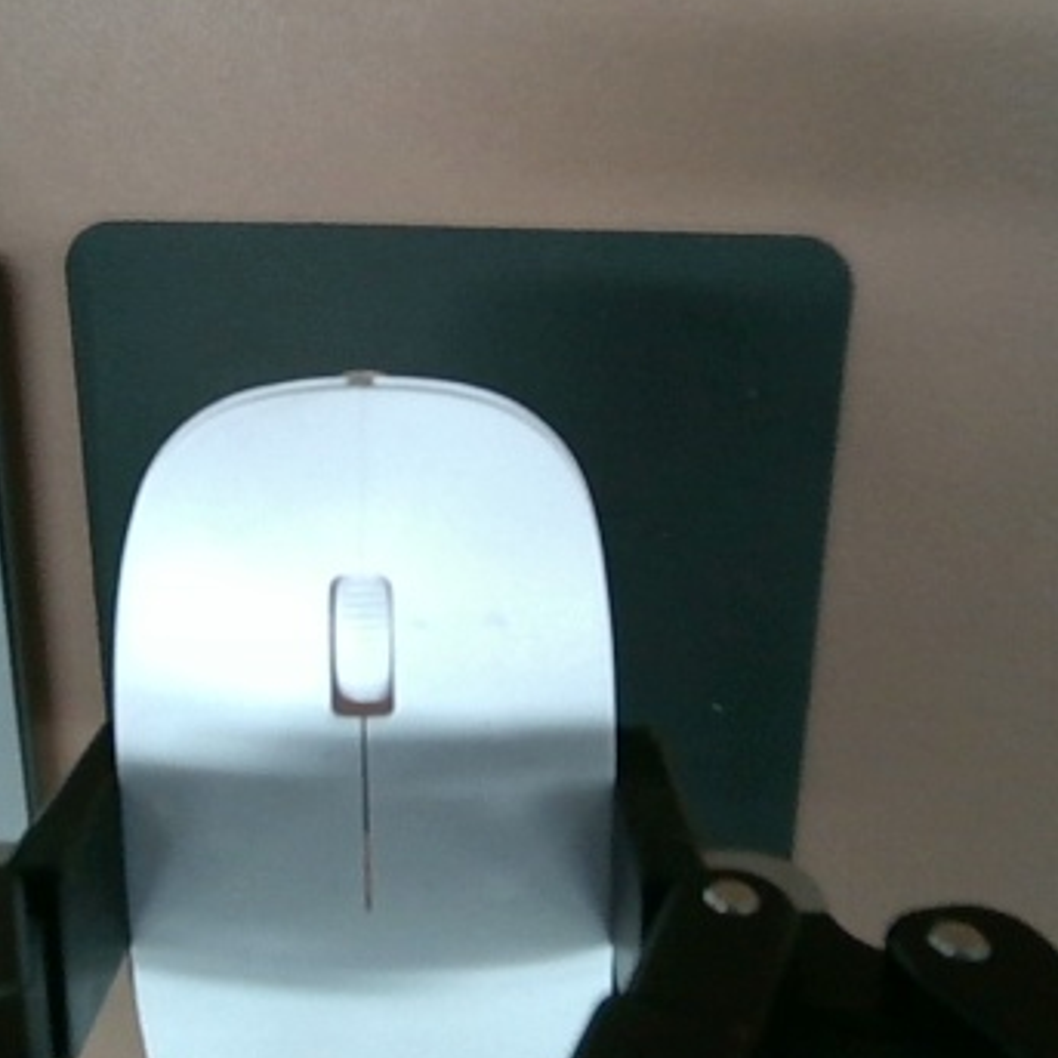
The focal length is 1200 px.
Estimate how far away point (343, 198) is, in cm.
24.5
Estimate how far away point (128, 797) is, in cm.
14.0
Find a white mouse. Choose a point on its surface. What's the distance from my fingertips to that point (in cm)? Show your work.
Where the fingertips would meet: at (375, 823), depth ≈ 16.4 cm
White mouse: at (362, 627), depth ≈ 13.1 cm
Forward = object depth - fingertip depth = 13.1 - 16.4 = -3.3 cm
Right of the fingertips ≈ 0.1 cm
Down from the fingertips ≈ -3.4 cm
Straight-line distance = √(forward² + right² + down²) = √((-3.3)² + 0.1² + (-3.4)²) = 4.7 cm
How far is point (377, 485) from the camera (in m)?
0.132
